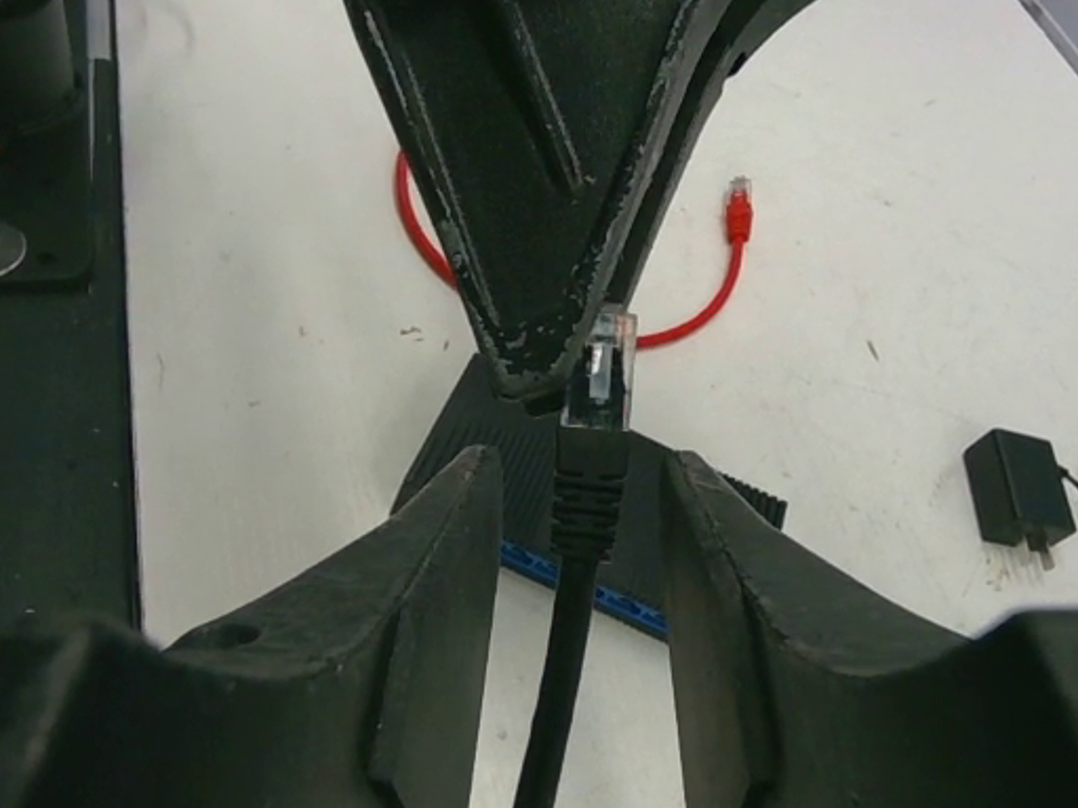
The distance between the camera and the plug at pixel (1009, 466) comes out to 0.421 metres.
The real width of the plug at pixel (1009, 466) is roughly 0.041 metres.
